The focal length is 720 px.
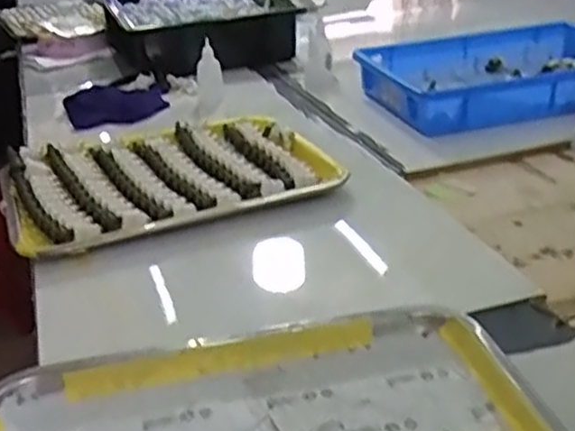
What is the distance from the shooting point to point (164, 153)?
848mm

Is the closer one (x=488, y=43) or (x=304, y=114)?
(x=304, y=114)

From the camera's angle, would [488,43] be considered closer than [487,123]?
No

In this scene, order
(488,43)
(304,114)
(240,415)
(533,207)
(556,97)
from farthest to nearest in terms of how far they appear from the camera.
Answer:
(488,43)
(304,114)
(556,97)
(533,207)
(240,415)

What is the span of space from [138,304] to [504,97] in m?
0.526

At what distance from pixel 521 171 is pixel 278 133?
283mm

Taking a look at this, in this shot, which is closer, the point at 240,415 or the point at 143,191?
the point at 240,415

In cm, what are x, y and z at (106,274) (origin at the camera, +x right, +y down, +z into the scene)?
(-17.6, 5.8, 69.4)

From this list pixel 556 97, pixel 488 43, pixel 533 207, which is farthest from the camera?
pixel 488 43

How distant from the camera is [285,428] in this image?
46.3 cm

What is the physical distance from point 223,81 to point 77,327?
1.799 feet

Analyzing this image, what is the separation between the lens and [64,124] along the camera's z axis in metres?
1.090

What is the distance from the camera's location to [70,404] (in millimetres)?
488

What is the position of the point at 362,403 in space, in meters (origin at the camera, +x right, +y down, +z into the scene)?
(0.050, 0.125, 0.485)

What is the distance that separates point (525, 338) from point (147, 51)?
0.895 meters

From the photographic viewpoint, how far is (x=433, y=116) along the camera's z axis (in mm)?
907

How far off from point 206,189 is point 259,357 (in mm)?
273

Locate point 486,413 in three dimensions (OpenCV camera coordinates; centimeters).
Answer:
(12.8, 12.8, 47.5)

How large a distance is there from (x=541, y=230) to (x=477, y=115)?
25.1cm

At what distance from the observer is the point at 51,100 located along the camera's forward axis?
3.750ft

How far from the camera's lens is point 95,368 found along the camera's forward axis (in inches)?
19.74

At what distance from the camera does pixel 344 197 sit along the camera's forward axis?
30.42 inches

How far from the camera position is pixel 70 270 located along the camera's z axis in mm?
665
